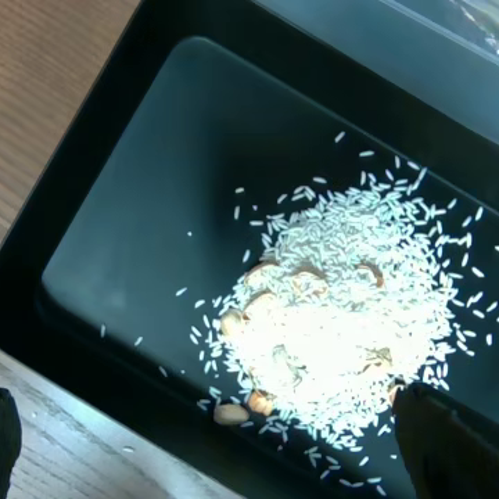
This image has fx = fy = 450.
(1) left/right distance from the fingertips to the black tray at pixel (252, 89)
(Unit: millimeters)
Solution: The lateral offset of the black tray at pixel (252, 89) from the gripper fingertips is 25 mm to the right.
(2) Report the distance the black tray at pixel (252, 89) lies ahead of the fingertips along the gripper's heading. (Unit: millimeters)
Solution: In the pointing direction, the distance still to close between the jaws and the black tray at pixel (252, 89) is 170 mm.
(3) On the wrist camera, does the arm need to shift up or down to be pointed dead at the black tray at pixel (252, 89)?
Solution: The gripper, to aim squarely at the black tray at pixel (252, 89), must move in the image up.
